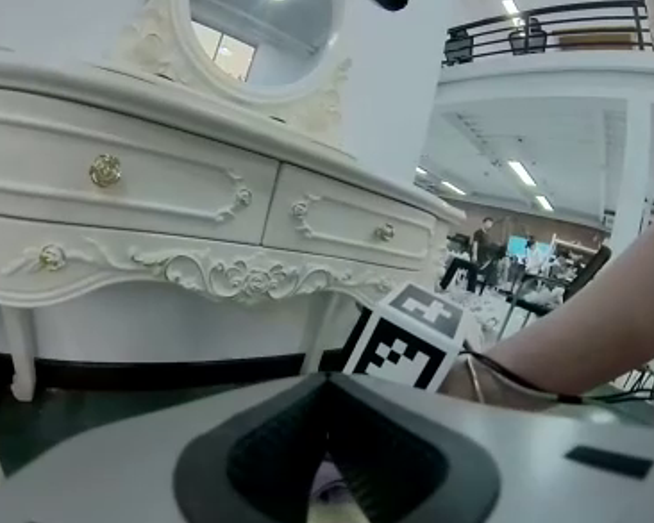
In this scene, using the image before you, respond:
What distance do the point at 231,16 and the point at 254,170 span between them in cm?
60.1

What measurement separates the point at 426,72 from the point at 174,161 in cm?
115.4

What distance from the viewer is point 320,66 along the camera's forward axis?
26.93 inches

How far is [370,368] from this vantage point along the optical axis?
18.2cm

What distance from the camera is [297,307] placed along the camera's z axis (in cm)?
97.0

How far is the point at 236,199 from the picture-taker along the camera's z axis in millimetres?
318

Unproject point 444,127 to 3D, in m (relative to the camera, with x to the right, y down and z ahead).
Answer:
(1.792, -2.006, 3.612)

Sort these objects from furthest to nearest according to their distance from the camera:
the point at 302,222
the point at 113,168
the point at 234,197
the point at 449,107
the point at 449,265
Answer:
the point at 449,107, the point at 449,265, the point at 302,222, the point at 234,197, the point at 113,168

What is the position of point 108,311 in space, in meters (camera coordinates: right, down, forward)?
(-0.584, 0.145, 0.599)

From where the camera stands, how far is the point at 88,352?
589 millimetres

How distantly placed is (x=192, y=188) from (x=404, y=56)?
1.032m

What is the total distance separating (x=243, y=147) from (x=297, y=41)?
2.097 feet

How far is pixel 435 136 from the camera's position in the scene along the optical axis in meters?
4.007

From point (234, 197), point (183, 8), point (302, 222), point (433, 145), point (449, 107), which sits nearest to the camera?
point (234, 197)

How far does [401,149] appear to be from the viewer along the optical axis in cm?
98.7

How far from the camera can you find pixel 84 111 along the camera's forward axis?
17.6cm

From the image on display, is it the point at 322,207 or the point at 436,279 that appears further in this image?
the point at 436,279

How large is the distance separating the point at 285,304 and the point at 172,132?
0.750 m

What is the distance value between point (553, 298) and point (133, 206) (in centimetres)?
229.8

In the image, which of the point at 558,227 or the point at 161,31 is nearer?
the point at 161,31

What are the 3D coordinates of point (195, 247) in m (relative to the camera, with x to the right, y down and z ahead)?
(-0.159, -0.016, 0.305)

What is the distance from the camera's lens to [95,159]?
0.198 metres
